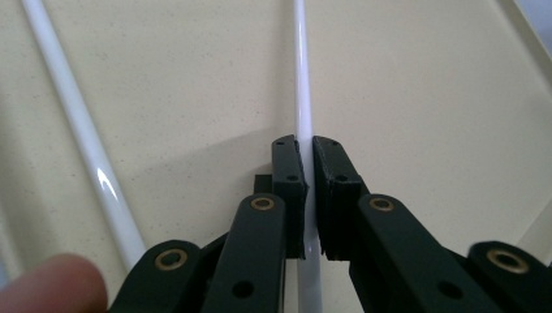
Can you tell me which is farther away, the point at 100,167 or the held chopstick at pixel 302,98? held chopstick at pixel 302,98
distance the point at 128,159 and the held chopstick at pixel 302,98
In centimeters, please. Digits only. 7.7
Give the depth of the point at 89,20 relative to the camera. In centimeters, please. Digits only. 10.0
Which is closest to the camera between the point at 110,148 and the point at 315,42? point at 110,148
What is the distance between the point at 89,20 and the point at 110,148, measured point to point (centimeters)? Digits only. 4.9
Estimate depth: the point at 160,191. In centimeters, please. Digits only. 9.4
